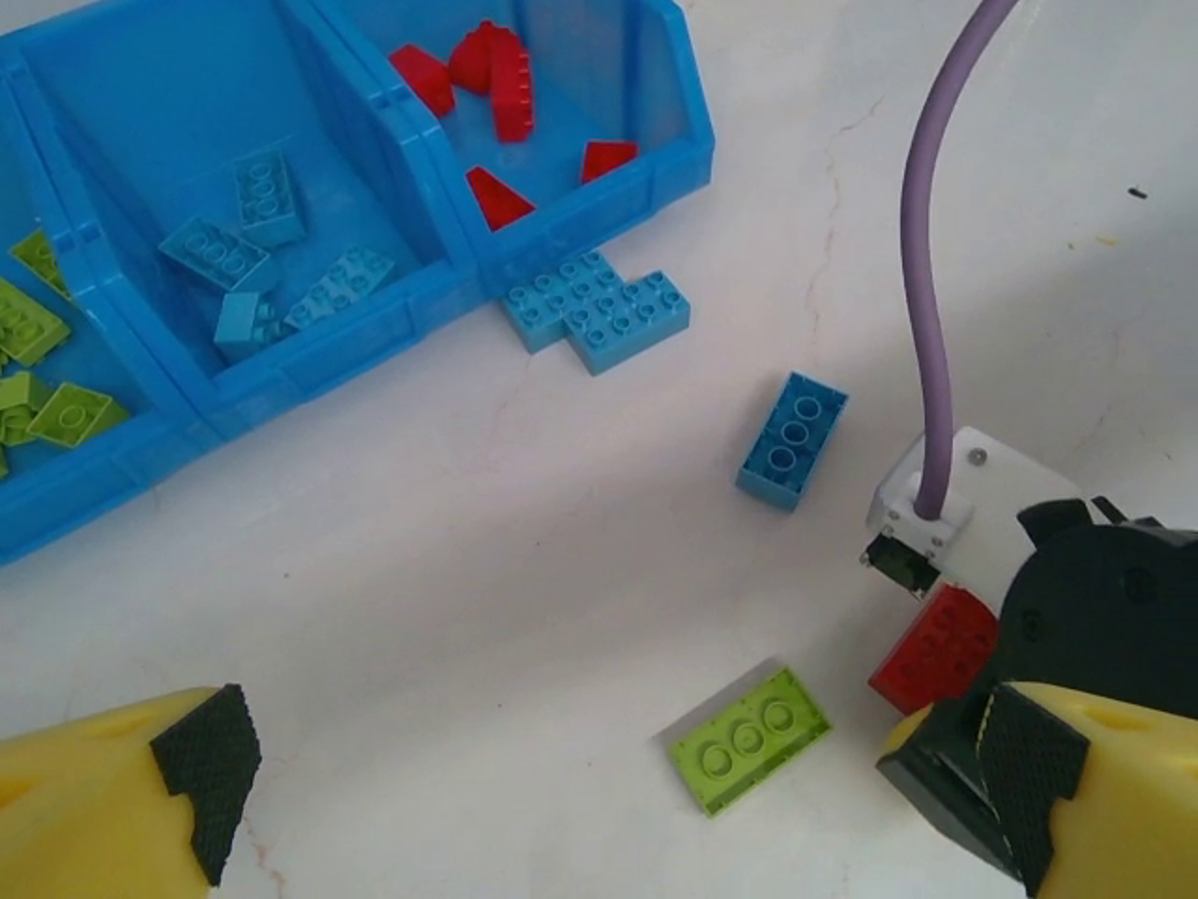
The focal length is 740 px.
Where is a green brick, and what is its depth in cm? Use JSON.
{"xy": [725, 757], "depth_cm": 30.4}
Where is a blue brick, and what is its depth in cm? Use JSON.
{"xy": [775, 472], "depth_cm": 35.0}
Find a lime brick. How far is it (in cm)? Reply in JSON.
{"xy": [30, 328], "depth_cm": 41.5}
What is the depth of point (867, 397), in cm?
39.1
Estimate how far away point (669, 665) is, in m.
0.331
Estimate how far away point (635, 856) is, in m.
0.296
